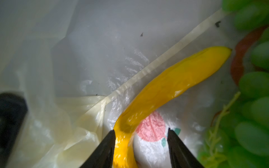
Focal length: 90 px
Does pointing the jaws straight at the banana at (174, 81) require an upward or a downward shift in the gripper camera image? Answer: up
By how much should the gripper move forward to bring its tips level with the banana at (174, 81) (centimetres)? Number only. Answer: 1.9
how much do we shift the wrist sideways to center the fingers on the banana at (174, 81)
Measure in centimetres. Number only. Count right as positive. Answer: +3.4
